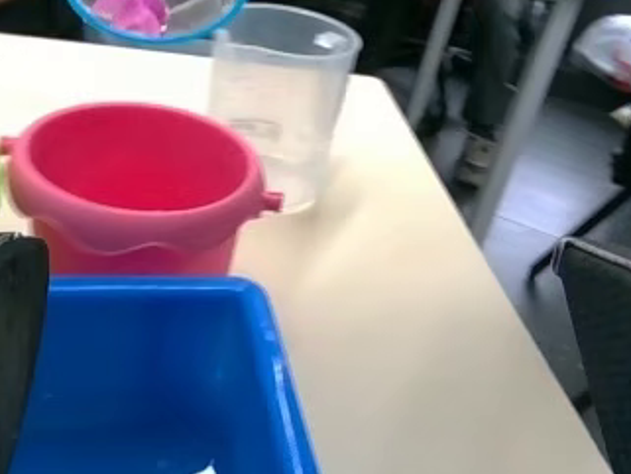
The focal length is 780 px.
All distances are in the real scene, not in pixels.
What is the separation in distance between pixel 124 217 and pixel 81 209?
0.68 inches

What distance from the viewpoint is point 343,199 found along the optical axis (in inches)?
20.98

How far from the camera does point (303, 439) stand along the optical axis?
0.227 m

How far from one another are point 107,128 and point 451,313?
0.710ft

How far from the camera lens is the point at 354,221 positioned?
0.513 meters

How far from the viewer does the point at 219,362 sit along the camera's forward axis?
29.5 cm

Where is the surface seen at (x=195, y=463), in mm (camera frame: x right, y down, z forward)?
(-45, 84, 288)

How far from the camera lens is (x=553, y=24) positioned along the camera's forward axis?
3.666ft

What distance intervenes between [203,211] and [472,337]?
0.190 m

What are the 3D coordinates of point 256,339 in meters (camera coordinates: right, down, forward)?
(-0.021, 0.035, 0.268)

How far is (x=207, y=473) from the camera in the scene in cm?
28.4

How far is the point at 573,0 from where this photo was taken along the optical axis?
1094mm

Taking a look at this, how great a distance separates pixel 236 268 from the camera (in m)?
0.450

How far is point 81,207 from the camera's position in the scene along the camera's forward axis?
0.291m

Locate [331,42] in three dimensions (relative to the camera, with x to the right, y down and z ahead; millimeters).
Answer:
(8, -109, 429)
